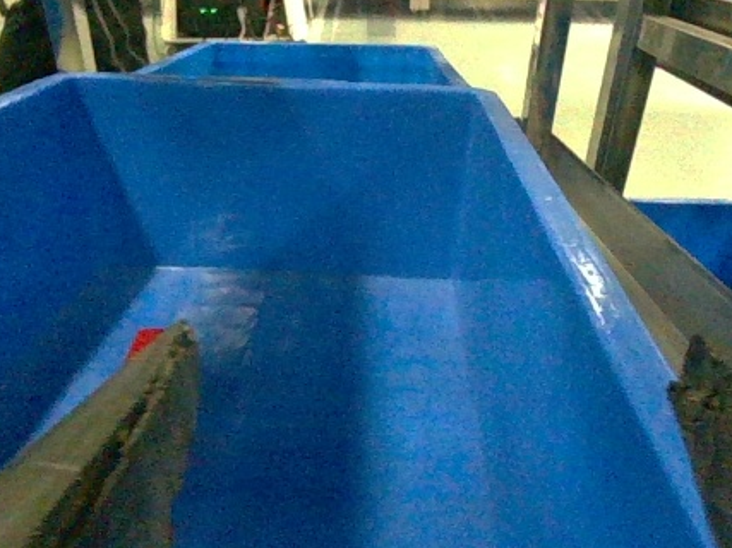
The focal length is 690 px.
How far ahead of the fingertips, in the direction they point, is the large deep blue tub at pixel (436, 408)?
Answer:
23.3 centimetres
In the gripper's camera frame: up or down to point at the large deep blue tub at pixel (436, 408)?
Answer:
Down
